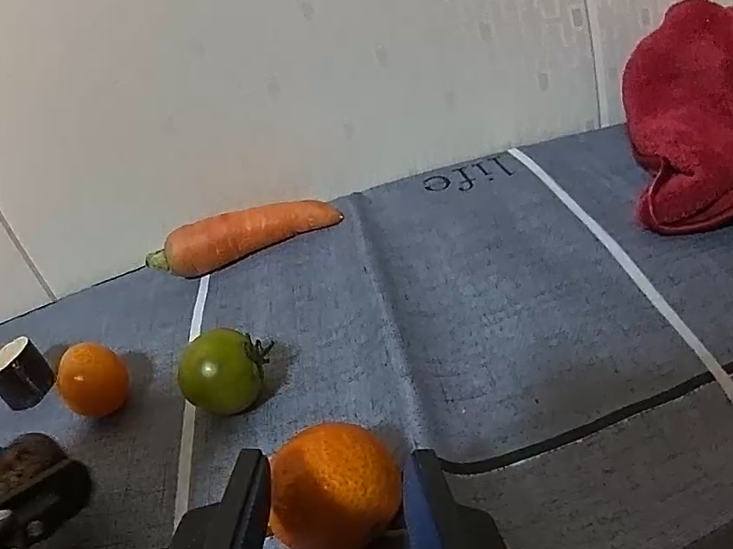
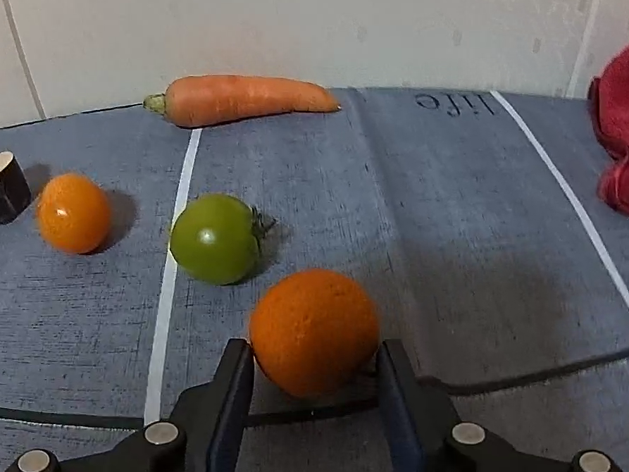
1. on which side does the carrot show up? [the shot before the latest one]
left
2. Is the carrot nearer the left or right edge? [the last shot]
left
